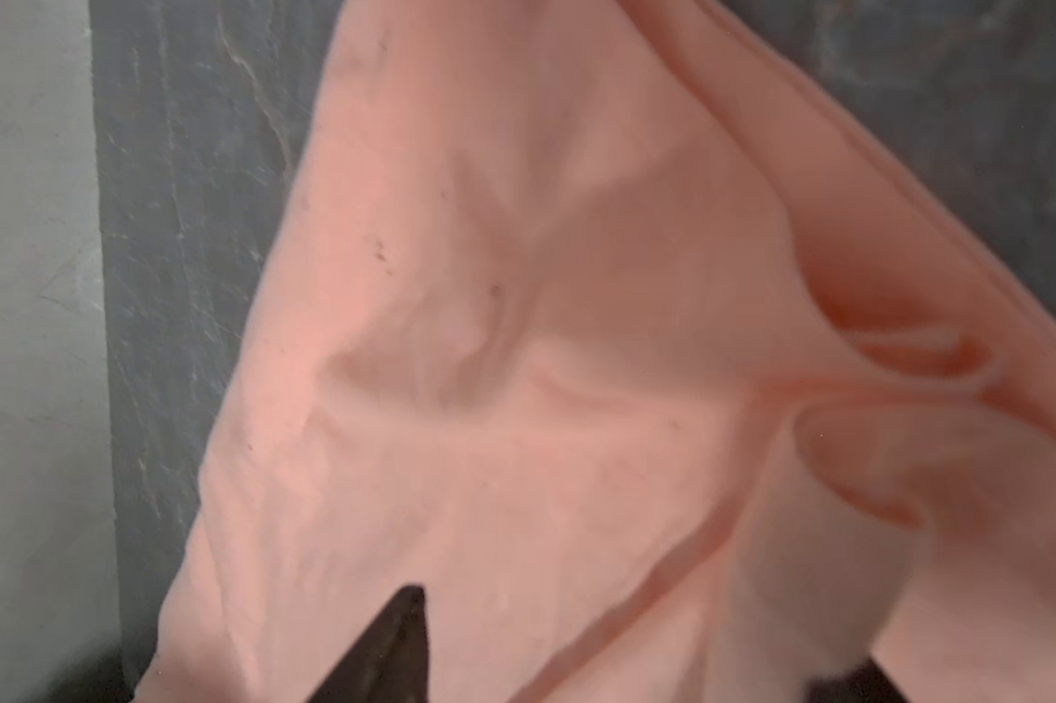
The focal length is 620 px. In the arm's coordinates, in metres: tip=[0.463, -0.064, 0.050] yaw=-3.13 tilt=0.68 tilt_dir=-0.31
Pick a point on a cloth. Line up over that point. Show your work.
Cloth: at (528, 330)
Where the gripper would land: (696, 512)
Gap right in the picture ~ -0.038 m
Gap up in the picture ~ 0.026 m
Picture right, in the arm's axes = (cos(yaw), sin(yaw)) = (cos(-3.13), sin(-3.13)) = (-1.000, -0.012)
Picture up, in the arm's axes = (-sin(yaw), cos(yaw)) = (0.012, -1.000)
Move = gap right * picture right + gap up * picture up = -0.038 * (-1.000, -0.012) + 0.026 * (0.012, -1.000) = (0.038, -0.026) m
Goal = tip + move = (0.463, -0.064) + (0.038, -0.026) = (0.501, -0.090) m
Length of the move = sqrt(0.038**2 + (-0.026)**2) = 0.046 m
Lined up before the move (within 0.02 m)? 0.046 >= 0.02, so no
